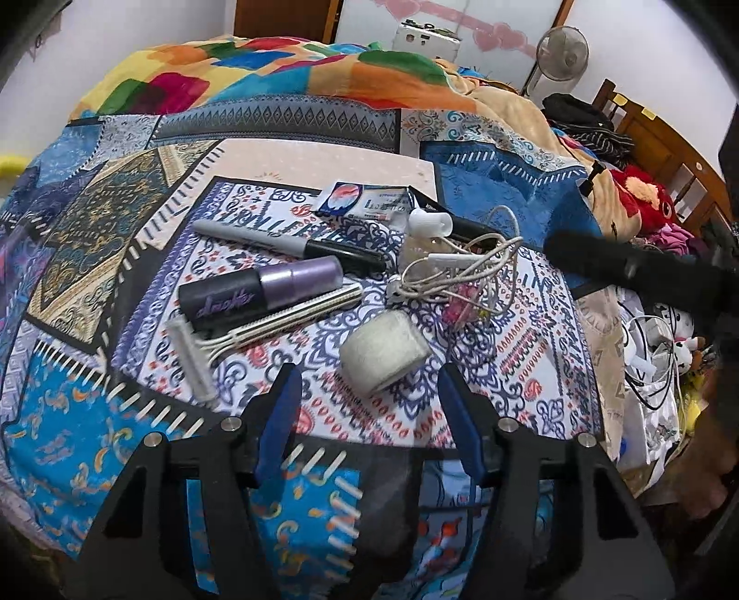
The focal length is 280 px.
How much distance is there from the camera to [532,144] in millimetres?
338

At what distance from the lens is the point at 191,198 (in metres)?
0.183

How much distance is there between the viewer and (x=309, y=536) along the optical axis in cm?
9.2

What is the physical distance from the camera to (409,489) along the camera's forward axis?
0.112 metres

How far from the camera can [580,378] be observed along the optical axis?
16.4cm

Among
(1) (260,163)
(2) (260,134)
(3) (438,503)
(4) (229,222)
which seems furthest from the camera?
(2) (260,134)

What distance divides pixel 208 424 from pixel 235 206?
0.150 m

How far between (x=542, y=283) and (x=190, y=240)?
0.271m

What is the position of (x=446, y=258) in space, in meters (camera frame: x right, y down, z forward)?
(0.039, -0.020, 0.141)

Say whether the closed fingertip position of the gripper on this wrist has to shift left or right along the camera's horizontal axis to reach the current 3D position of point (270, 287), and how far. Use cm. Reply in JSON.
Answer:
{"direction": "left", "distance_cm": 4.8}

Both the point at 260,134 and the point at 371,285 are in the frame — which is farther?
the point at 260,134

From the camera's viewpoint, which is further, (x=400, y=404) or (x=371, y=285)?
(x=371, y=285)

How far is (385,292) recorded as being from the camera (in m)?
0.169

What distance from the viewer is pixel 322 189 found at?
211mm

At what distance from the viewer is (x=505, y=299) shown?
187 millimetres

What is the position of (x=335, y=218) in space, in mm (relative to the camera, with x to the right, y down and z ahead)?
(-25, -57, 197)

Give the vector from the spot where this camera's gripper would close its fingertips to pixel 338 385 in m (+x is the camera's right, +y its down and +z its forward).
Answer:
(-0.015, 0.008, 0.005)

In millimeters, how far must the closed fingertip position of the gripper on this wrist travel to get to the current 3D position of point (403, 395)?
24

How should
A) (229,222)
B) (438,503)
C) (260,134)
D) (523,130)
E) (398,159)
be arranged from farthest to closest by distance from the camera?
(523,130), (260,134), (398,159), (229,222), (438,503)

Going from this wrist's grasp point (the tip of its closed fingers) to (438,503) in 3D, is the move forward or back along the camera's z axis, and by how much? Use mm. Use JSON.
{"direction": "back", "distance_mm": 21}

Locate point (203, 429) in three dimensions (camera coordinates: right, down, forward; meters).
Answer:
(-0.080, 0.063, 0.108)

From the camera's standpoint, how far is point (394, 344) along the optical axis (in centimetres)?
10.7

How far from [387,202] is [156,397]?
0.175m

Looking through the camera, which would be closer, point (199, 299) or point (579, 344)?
point (199, 299)

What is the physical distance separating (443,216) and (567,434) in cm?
16.3

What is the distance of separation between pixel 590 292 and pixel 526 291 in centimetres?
10.0

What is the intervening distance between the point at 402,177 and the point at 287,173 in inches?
4.04
